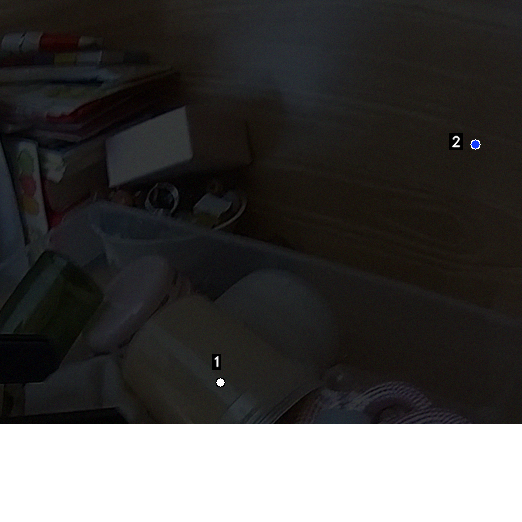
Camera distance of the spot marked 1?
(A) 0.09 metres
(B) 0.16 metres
(B) 0.16 metres
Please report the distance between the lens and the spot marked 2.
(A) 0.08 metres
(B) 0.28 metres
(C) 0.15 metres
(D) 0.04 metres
(B) 0.28 metres
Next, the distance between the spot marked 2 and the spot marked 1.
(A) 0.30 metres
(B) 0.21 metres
(B) 0.21 metres
